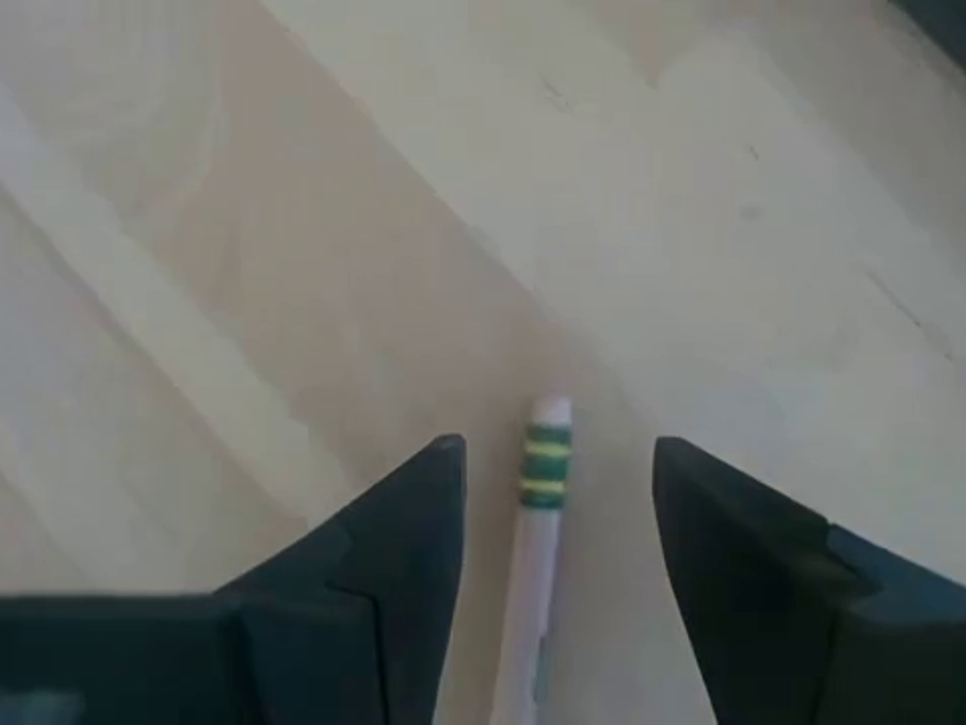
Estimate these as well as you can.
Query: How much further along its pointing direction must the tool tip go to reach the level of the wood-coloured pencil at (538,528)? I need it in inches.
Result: Depth-wise, along the approach, the wood-coloured pencil at (538,528) lies in front of the fingers by 0.2 inches.
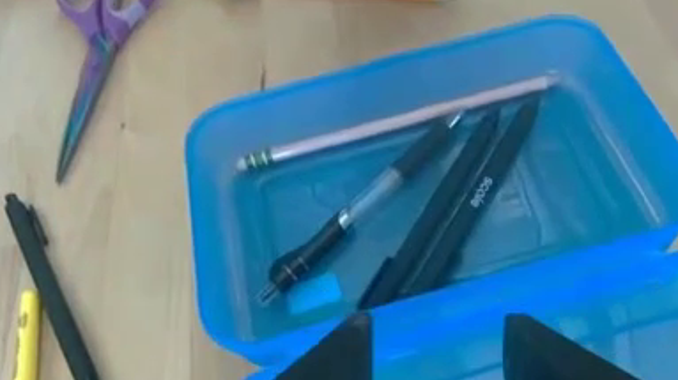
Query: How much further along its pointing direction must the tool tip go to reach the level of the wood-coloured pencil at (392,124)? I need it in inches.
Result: Depth-wise, along the approach, the wood-coloured pencil at (392,124) lies in front of the fingers by 9.0 inches.
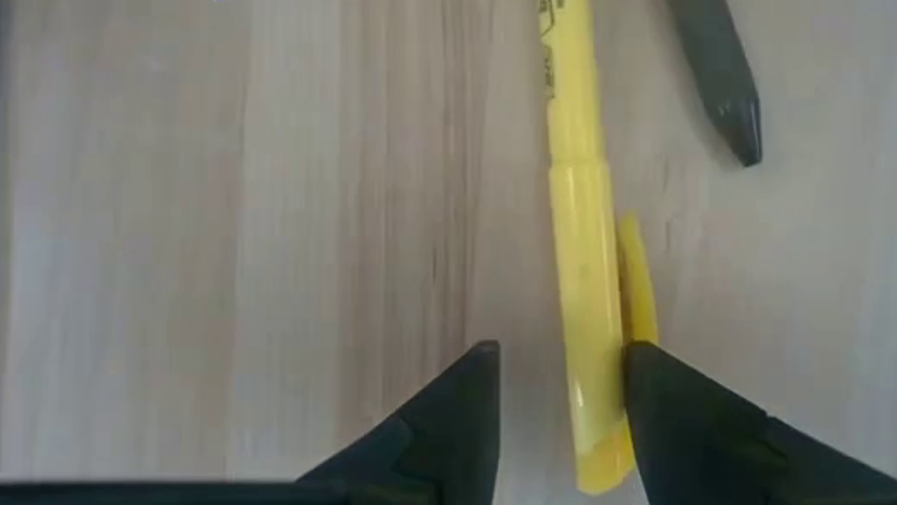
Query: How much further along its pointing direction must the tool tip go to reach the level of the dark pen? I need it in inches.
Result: Depth-wise, along the approach, the dark pen lies in front of the fingers by 0.5 inches.
